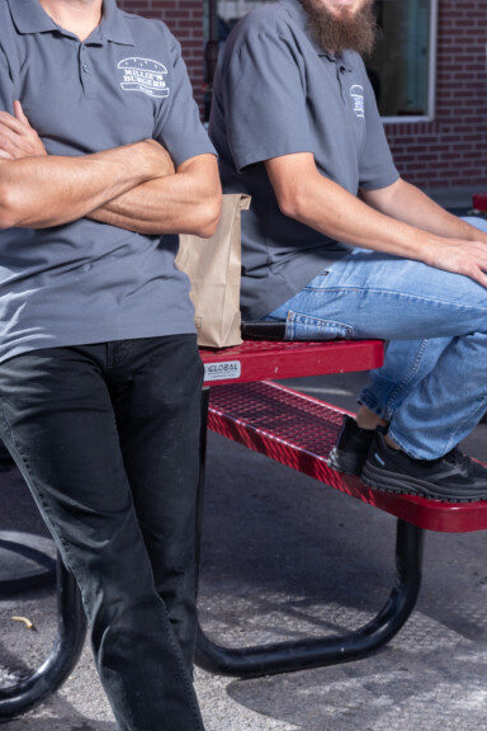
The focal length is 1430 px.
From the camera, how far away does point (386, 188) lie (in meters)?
4.10

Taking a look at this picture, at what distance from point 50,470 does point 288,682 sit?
130cm

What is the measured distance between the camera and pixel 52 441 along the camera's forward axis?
2838mm

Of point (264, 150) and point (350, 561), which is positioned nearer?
point (264, 150)

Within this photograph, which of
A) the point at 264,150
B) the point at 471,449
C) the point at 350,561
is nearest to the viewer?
the point at 264,150

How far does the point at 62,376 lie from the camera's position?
9.44 ft

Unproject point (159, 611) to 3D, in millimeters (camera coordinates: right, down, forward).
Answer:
(-160, 465, 2770)

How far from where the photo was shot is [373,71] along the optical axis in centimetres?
1335

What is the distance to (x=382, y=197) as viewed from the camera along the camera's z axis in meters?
4.10

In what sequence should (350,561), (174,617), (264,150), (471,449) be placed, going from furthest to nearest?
(471,449) > (350,561) > (264,150) > (174,617)

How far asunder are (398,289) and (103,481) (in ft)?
3.59

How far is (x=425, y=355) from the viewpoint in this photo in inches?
146

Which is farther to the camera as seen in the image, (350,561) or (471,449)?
(471,449)

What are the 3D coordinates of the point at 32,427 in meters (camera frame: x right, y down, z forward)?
(-0.42, 0.12, 2.86)

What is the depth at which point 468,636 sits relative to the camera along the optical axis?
4155 mm

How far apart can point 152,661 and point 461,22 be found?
1210 centimetres

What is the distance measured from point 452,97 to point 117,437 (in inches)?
456

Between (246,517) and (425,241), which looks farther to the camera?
(246,517)

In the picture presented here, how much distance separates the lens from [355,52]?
3.88 m

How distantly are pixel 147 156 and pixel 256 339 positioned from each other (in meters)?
0.78

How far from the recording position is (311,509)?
17.2 feet

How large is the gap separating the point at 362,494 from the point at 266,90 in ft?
3.62

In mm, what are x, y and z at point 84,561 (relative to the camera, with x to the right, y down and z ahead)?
(-305, 374, 2782)
